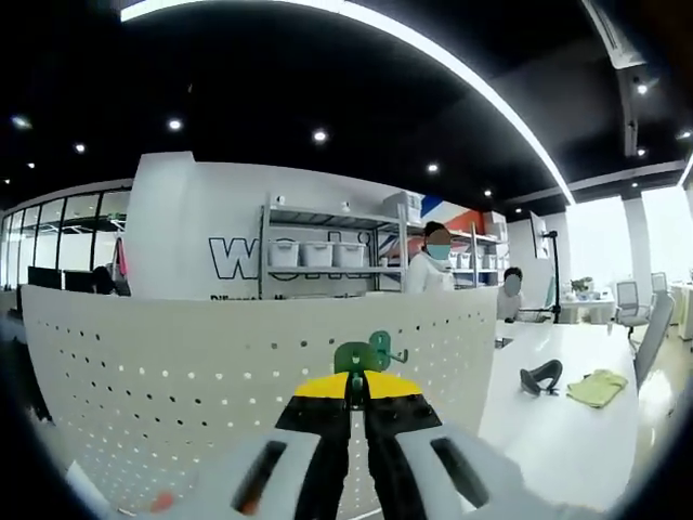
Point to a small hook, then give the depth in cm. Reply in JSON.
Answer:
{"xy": [364, 354], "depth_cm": 12.2}

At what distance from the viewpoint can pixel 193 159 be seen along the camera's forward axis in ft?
6.570

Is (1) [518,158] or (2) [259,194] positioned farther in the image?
(1) [518,158]

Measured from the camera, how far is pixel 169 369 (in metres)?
0.131

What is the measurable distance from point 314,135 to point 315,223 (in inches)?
41.45

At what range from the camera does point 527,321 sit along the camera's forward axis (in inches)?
56.32

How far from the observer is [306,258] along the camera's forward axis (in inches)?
85.09

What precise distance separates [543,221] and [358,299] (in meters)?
2.238

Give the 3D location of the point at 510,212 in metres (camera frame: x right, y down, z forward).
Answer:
(3.714, -1.230, 4.347)

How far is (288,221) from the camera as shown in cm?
241.6

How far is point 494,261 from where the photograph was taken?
11.357 ft

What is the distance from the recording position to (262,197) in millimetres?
2453

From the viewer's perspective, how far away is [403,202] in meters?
2.771

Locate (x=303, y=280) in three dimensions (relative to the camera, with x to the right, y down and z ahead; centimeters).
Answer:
(-56.2, 17.0, 260.6)

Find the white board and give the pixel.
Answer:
(162,358)

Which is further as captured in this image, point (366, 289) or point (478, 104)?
point (366, 289)

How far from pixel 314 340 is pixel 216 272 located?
2438 millimetres

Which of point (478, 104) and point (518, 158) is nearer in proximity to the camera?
point (478, 104)

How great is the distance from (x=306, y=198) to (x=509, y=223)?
4731 millimetres
